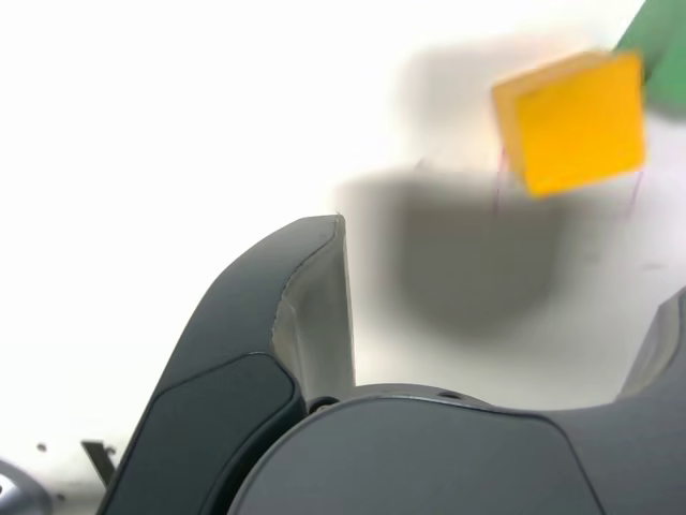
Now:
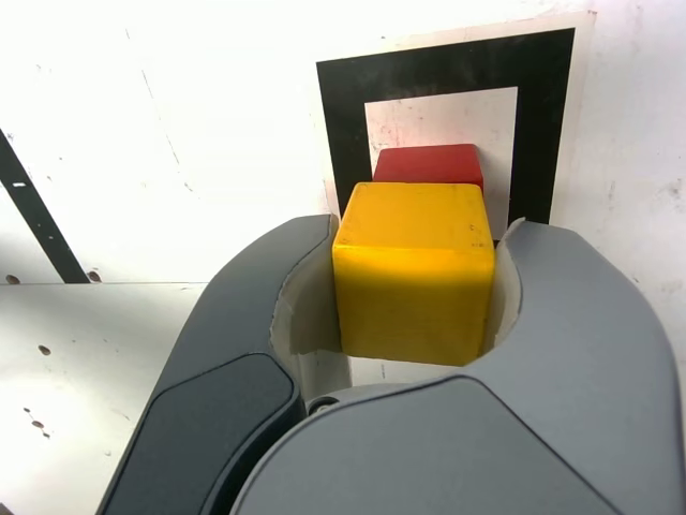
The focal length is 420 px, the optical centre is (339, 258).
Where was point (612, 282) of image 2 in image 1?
out of view
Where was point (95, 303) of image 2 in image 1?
out of view
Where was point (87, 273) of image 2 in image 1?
out of view
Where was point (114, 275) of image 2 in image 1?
out of view
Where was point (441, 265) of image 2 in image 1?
out of view
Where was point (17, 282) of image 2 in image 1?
out of view
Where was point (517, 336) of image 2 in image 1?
moved
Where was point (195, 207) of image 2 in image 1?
out of view
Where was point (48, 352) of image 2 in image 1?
out of view
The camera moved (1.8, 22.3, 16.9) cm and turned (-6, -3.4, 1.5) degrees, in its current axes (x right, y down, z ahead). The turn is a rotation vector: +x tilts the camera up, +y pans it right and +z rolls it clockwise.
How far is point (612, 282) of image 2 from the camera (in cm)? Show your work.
In image 1: out of view, so can't triangulate
Estimated depth ≈ 7.9 cm
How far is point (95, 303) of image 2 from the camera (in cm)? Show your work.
In image 1: out of view, so can't triangulate
Estimated depth ≈ 27.5 cm
